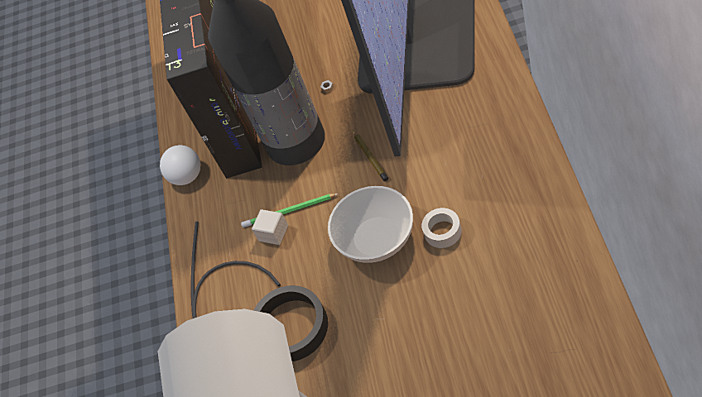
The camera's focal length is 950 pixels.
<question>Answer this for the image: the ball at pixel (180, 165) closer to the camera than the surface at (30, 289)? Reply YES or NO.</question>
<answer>YES.</answer>
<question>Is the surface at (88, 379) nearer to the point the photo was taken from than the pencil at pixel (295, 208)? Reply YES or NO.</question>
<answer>NO.</answer>
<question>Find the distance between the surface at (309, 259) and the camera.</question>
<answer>Approximately 123cm.</answer>
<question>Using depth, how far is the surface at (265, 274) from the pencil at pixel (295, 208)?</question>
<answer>Approximately 10cm.</answer>
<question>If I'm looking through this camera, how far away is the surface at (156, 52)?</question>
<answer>Approximately 153cm.</answer>
